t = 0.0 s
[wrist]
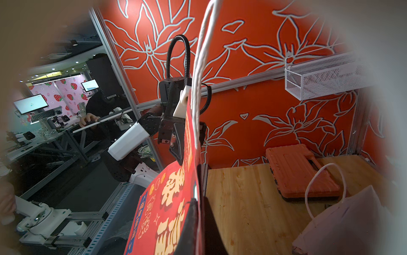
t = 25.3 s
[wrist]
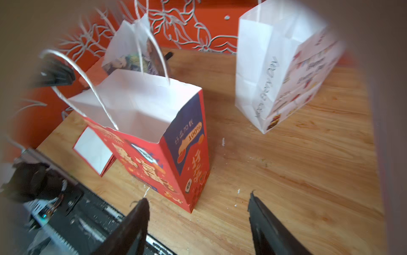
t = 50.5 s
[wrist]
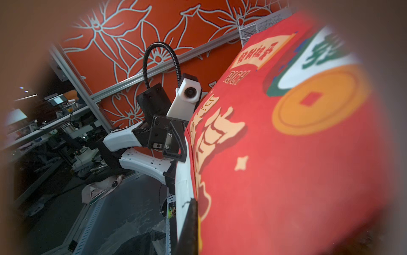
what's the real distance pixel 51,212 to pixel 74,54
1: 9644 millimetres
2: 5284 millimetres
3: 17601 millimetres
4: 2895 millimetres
4: 2895 millimetres
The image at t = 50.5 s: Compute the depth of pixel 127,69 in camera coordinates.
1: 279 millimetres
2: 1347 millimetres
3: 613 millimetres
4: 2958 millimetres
3: 613 millimetres
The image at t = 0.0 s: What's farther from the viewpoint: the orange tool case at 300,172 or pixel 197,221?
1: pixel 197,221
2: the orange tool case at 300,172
2: the orange tool case at 300,172
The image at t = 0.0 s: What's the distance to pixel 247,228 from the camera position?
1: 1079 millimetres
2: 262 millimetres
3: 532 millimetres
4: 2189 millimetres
3: 532 millimetres
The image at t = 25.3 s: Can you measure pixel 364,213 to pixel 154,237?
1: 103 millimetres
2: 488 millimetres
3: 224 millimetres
2: 488 millimetres
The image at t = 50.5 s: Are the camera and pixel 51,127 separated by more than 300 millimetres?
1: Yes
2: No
1: Yes
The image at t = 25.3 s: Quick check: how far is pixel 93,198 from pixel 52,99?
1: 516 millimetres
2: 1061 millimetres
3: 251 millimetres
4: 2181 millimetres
1: 516 millimetres
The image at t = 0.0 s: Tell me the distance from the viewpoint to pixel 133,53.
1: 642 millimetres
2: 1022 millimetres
1: 642 millimetres
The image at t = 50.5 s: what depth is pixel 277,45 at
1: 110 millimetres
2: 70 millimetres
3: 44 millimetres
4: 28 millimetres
1: 110 millimetres
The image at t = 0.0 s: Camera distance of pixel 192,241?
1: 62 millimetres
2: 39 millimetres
1: 62 millimetres
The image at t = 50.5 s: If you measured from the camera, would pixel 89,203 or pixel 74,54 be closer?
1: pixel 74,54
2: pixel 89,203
1: pixel 74,54
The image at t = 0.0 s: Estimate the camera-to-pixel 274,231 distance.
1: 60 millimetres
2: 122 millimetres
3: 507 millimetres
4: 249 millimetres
3: 507 millimetres
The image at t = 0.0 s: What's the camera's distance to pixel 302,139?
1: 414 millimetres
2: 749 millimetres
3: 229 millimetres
2: 749 millimetres
